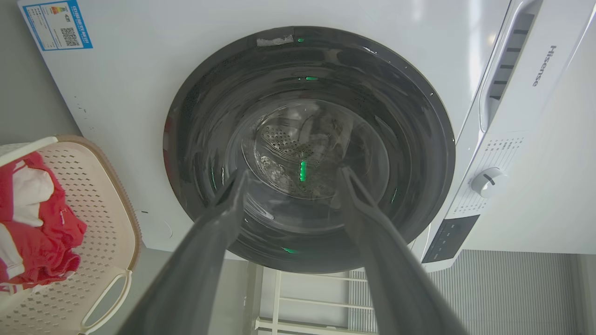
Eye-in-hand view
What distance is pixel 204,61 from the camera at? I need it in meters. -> Approx. 0.315 metres.
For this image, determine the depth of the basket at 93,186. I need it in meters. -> Approx. 0.416 metres.
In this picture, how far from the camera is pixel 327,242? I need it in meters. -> Approx. 0.498 metres.
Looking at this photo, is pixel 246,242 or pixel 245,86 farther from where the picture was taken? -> Pixel 246,242.
